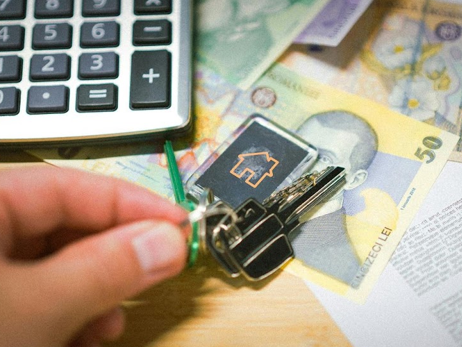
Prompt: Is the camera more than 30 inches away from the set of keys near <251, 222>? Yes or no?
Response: No

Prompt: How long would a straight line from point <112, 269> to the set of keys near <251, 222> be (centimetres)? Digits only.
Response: 7

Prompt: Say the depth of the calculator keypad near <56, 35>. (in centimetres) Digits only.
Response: 34

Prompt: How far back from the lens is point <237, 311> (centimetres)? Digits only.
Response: 31

